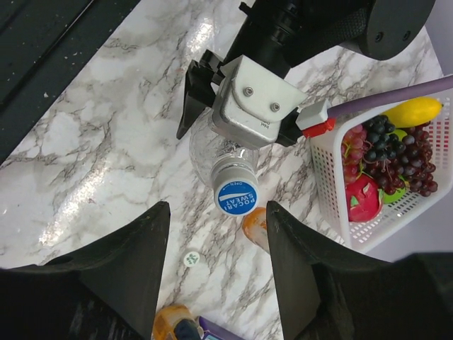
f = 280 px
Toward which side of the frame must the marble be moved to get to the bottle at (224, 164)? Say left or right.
right
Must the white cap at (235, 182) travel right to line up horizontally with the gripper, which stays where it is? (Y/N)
N
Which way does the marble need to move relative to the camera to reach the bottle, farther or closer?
closer
